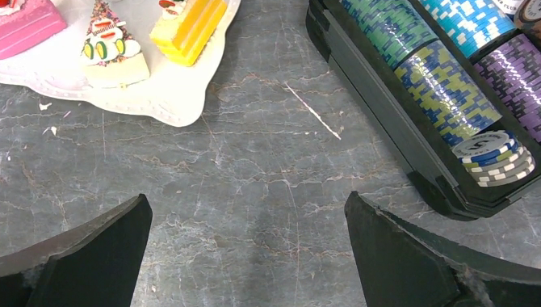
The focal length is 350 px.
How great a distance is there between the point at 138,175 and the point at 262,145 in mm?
104

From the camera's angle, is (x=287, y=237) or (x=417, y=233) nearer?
(x=417, y=233)

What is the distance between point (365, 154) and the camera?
289mm

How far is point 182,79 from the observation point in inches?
11.59

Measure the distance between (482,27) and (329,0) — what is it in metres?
0.11

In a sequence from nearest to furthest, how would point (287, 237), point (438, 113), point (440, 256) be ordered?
point (440, 256), point (438, 113), point (287, 237)

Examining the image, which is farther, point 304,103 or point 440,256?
point 304,103

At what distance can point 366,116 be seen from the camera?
0.30m

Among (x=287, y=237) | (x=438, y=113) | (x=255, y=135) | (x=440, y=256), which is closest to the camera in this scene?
(x=440, y=256)

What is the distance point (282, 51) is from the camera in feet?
1.03

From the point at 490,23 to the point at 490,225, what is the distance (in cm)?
14.8

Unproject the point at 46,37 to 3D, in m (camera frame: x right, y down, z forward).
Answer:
(-0.202, -0.105, 0.304)

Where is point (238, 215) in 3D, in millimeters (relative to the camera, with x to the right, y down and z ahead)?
(-25, 48, 271)

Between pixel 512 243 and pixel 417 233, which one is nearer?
pixel 417 233

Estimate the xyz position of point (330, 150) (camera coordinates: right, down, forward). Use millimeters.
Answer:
(49, -2, 289)

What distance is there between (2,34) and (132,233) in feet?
0.87

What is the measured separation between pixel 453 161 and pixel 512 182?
0.04 metres

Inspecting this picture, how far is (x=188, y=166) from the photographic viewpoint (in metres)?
0.28

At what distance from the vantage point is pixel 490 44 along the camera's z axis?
24.8 centimetres

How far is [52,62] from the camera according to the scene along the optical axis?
29.8 centimetres

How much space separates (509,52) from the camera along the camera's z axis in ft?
0.80

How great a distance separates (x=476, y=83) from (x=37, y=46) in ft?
1.17

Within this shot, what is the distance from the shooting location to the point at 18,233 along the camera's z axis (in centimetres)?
26.0
